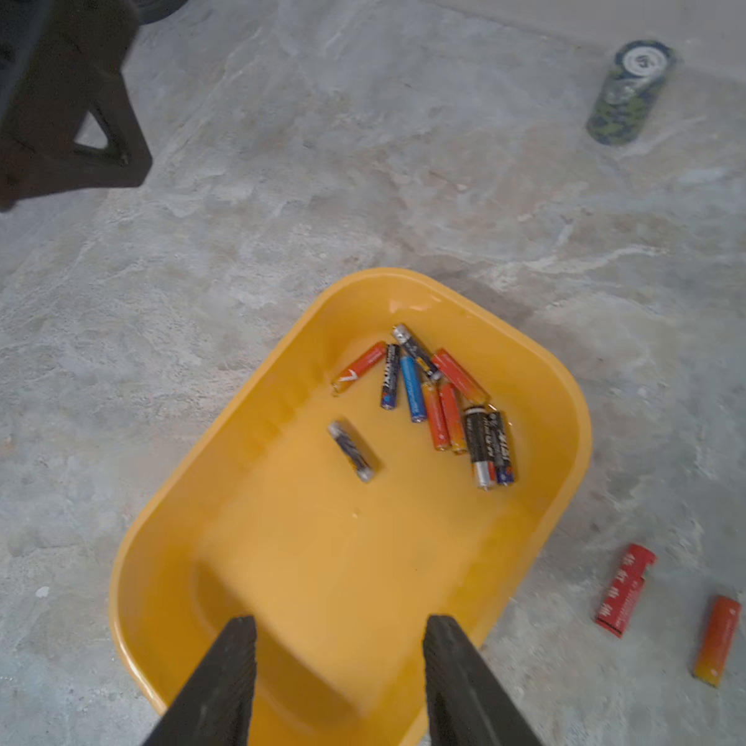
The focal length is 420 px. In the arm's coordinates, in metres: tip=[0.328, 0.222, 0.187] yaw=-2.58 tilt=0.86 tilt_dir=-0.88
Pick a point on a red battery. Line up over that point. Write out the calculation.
Red battery: at (625, 589)
Going straight down, the gripper lands at: (379, 599)
Offset right in the image ≈ 0.136 m
Offset up in the image ≈ 0.008 m
Image right, in the arm's axes = (cos(yaw), sin(yaw)) = (cos(-2.58), sin(-2.58)) = (-0.846, -0.533)
Image up, in the arm's axes = (-sin(yaw), cos(yaw)) = (0.533, -0.846)
Move = offset right × image right + offset up × image up = 0.136 × (-0.846, -0.533) + 0.008 × (0.533, -0.846) = (-0.111, -0.079) m
Goal = tip + move = (0.328, 0.222) + (-0.111, -0.079) = (0.217, 0.143) m
Distance to move = √((-0.111)² + (-0.079)²) = 0.136 m
Already lined up (within 0.02 m)? 0.136 ≥ 0.02, so no
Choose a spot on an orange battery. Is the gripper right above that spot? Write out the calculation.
Orange battery: at (724, 617)
Going straight down, the gripper lands at: (379, 599)
Offset right in the image ≈ 0.185 m
Offset up in the image ≈ -0.005 m
Image right, in the arm's axes = (cos(yaw), sin(yaw)) = (cos(-2.58), sin(-2.58)) = (-0.846, -0.533)
Image up, in the arm's axes = (-sin(yaw), cos(yaw)) = (0.533, -0.846)
Move = offset right × image right + offset up × image up = 0.185 × (-0.846, -0.533) + (-0.005) × (0.533, -0.846) = (-0.159, -0.094) m
Goal = tip + move = (0.328, 0.222) + (-0.159, -0.094) = (0.169, 0.128) m
Distance to move = √((-0.159)² + (-0.094)²) = 0.185 m
Lined up (within 0.02 m)? 0.185 ≥ 0.02, so no
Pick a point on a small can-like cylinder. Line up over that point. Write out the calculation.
Small can-like cylinder: at (392, 348)
Going straight down, the gripper lands at: (379, 599)
Offset right in the image ≈ 0.013 m
Offset up in the image ≈ 0.148 m
Image right, in the arm's axes = (cos(yaw), sin(yaw)) = (cos(-2.58), sin(-2.58)) = (-0.846, -0.533)
Image up, in the arm's axes = (-sin(yaw), cos(yaw)) = (0.533, -0.846)
Move = offset right × image right + offset up × image up = 0.013 × (-0.846, -0.533) + 0.148 × (0.533, -0.846) = (0.068, -0.132) m
Goal = tip + move = (0.328, 0.222) + (0.068, -0.132) = (0.396, 0.090) m
Distance to move = √(0.068² + (-0.132)²) = 0.148 m
Already lined up (within 0.02 m)? 0.148 ≥ 0.02, so no
